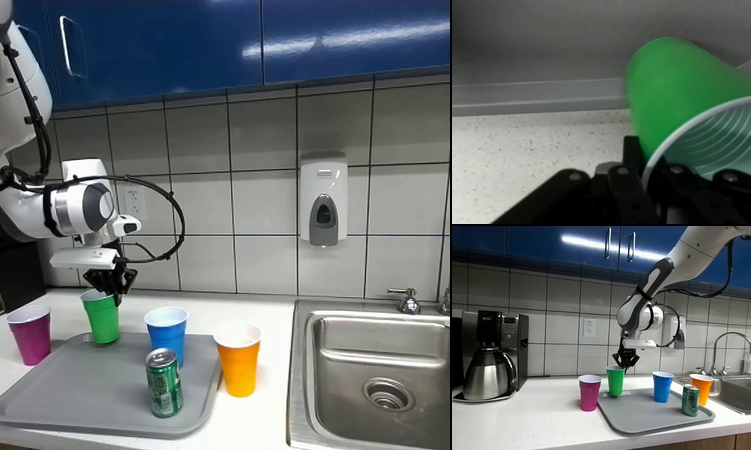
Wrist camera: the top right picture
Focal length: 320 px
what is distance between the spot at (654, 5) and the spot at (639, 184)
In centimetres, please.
16.2 cm or so.
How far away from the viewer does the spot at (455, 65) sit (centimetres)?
Around 24.5 cm.
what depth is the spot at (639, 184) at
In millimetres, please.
Close to 115 mm.
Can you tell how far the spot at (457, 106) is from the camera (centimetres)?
About 24.8 cm.
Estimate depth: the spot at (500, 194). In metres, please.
I'd say 0.321 m.
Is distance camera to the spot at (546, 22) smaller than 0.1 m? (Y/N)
N.
